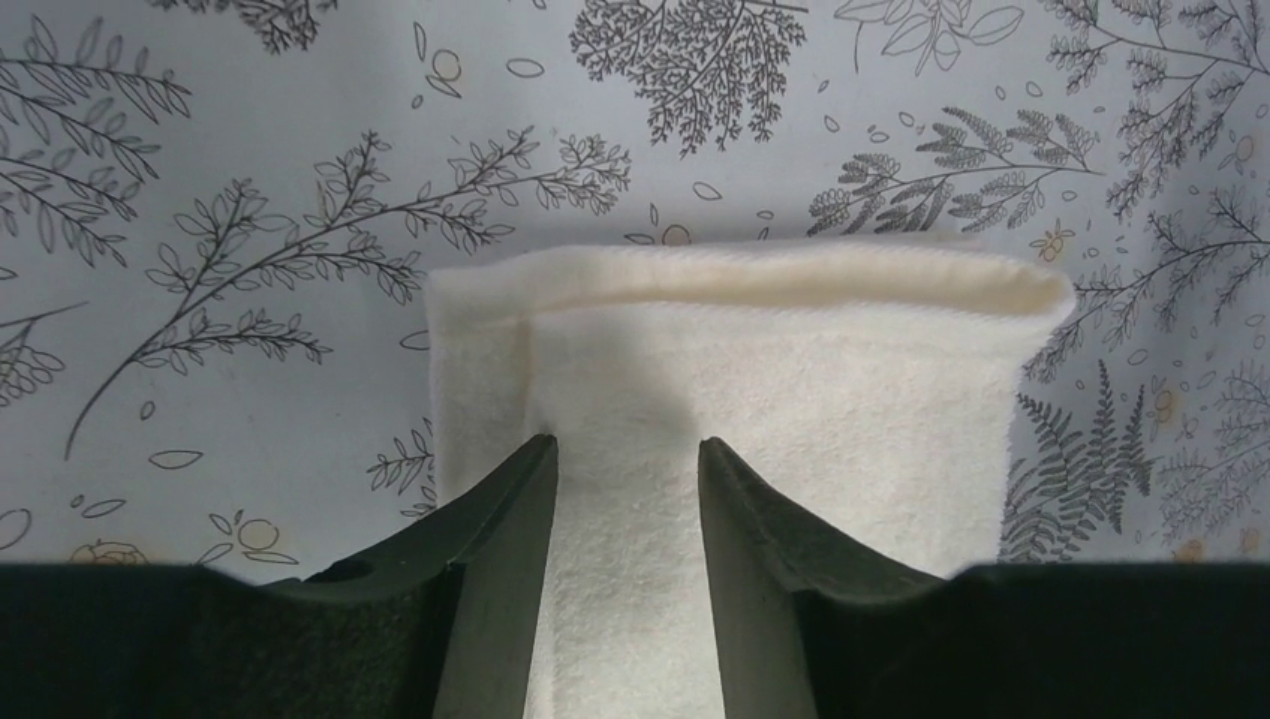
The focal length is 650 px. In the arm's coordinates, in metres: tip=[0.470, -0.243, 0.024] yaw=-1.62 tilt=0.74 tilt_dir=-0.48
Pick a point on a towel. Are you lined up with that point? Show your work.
Towel: pixel (831, 352)
Going straight down, the gripper lands at: (611, 436)
Error right in the picture ~ 0.062 m
Error up in the picture ~ 0.018 m
Picture right, in the arm's axes = (cos(yaw), sin(yaw)) = (cos(-1.62), sin(-1.62)) = (-0.049, -0.999)
Picture up, in the arm's axes = (-sin(yaw), cos(yaw)) = (0.999, -0.049)
Move = error right * picture right + error up * picture up = 0.062 * (-0.049, -0.999) + 0.018 * (0.999, -0.049) = (0.015, -0.063) m
Target = tip + move = (0.470, -0.243) + (0.015, -0.063) = (0.485, -0.306) m
Distance to move = sqrt(0.015**2 + (-0.063)**2) = 0.065 m
Lined up (within 0.02 m)? 0.065 >= 0.02, so no
